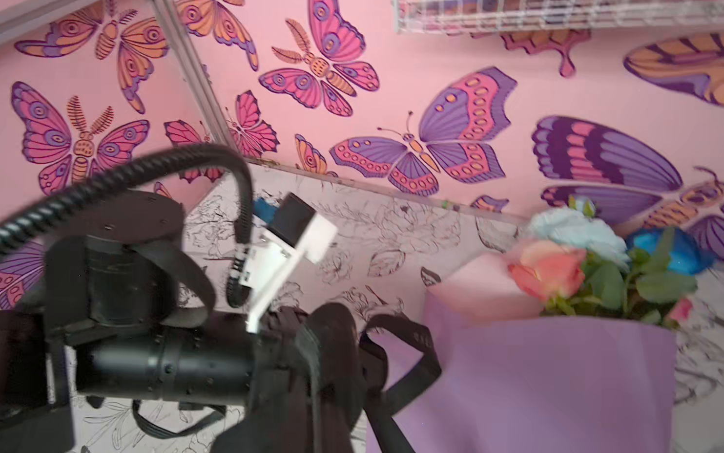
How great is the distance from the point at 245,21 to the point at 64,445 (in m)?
0.582

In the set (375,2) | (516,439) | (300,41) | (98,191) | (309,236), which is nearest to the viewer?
(98,191)

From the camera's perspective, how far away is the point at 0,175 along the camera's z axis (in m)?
0.408

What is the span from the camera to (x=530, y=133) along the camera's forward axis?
0.479 meters

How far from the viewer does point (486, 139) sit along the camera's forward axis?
0.510 m

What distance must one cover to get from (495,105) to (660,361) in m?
0.307

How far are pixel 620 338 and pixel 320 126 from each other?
50.1cm

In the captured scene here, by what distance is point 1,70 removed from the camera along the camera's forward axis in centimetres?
38.3

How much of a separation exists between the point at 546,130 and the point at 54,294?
52.9cm

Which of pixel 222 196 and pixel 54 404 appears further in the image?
pixel 222 196

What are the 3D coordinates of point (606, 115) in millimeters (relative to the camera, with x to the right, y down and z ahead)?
(281, -125, 431)

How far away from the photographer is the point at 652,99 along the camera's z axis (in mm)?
404

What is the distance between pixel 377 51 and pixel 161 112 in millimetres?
453

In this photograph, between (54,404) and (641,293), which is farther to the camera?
(641,293)

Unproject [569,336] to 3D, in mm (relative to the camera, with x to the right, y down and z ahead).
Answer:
(194, 97, 357)

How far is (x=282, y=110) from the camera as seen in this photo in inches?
25.13

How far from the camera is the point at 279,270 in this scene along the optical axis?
0.223 meters

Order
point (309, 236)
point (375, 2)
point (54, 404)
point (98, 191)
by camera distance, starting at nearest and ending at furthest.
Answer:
point (98, 191)
point (54, 404)
point (309, 236)
point (375, 2)

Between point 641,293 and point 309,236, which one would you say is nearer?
point 309,236

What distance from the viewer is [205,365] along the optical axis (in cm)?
19.9

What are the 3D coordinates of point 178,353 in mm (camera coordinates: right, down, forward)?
(-115, 73, 194)

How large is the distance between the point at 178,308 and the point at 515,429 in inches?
12.17

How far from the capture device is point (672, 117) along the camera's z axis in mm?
409
